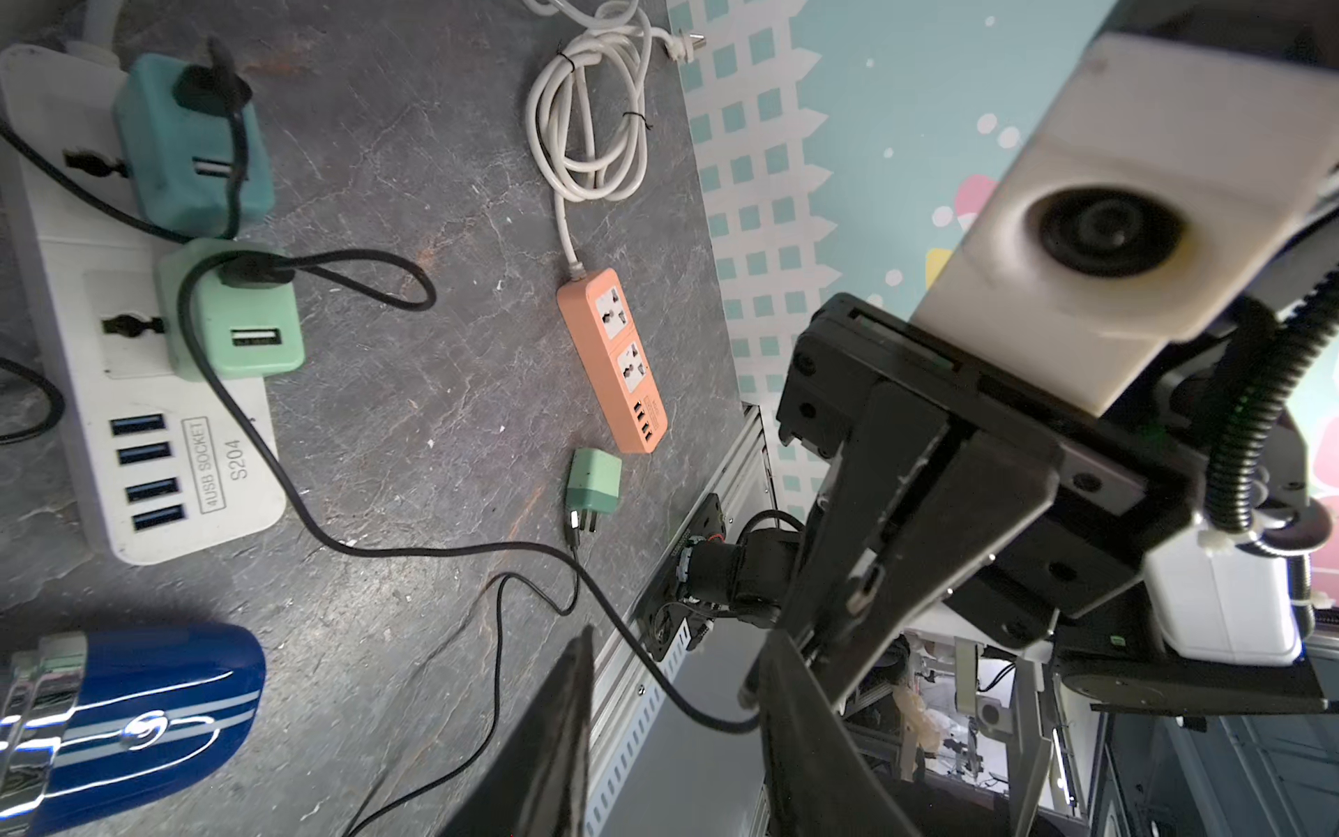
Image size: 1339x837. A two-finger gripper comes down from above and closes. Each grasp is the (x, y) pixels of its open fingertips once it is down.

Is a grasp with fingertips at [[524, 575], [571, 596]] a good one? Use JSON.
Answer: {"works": false, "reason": "misses"}

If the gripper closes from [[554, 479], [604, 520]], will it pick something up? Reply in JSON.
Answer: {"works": true}

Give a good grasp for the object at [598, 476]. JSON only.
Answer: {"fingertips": [[556, 462], [600, 533]]}

